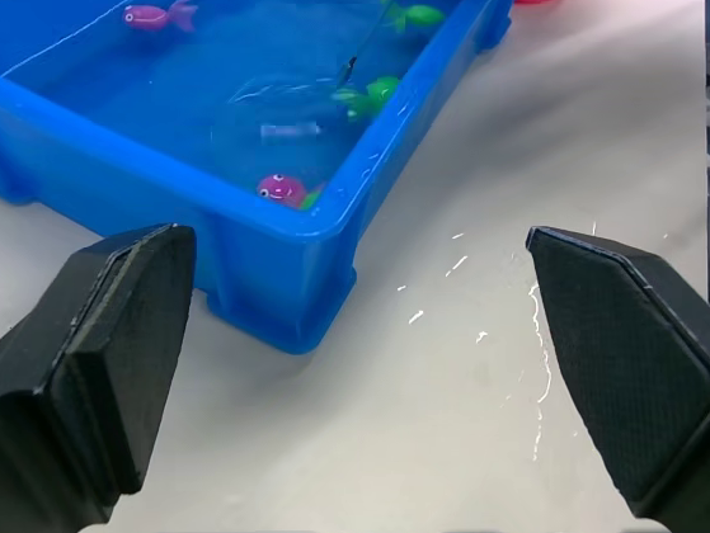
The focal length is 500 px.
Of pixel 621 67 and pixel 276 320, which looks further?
pixel 621 67

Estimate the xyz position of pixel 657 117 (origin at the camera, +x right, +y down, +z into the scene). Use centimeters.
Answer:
(18.9, -9.3, 31.7)

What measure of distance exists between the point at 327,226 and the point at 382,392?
88 millimetres

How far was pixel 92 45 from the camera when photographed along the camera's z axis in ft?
0.795

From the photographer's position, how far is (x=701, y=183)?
11.35 inches

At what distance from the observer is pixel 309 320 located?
18.9cm

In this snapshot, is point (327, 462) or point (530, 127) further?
point (530, 127)

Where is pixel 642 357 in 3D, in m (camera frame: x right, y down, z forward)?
(0.039, 0.012, 0.069)

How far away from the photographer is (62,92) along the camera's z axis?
0.233 m

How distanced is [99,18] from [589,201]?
0.266 meters

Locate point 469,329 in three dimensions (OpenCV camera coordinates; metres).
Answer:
(0.048, 0.027, 0.214)

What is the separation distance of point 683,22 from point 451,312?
1.089 ft

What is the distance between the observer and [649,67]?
0.344 metres

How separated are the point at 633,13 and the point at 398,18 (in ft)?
0.662

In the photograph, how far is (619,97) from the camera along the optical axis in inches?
12.71

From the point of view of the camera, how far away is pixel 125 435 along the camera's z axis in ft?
0.204

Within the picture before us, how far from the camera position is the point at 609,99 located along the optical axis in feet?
1.049

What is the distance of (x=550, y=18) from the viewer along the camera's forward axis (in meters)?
0.360

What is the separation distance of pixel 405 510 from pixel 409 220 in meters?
0.126

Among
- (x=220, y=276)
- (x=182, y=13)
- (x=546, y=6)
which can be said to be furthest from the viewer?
(x=546, y=6)

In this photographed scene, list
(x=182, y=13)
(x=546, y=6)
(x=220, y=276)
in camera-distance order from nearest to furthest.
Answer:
(x=220, y=276), (x=182, y=13), (x=546, y=6)

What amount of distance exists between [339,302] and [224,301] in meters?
0.046

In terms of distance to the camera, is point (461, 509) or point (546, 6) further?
point (546, 6)
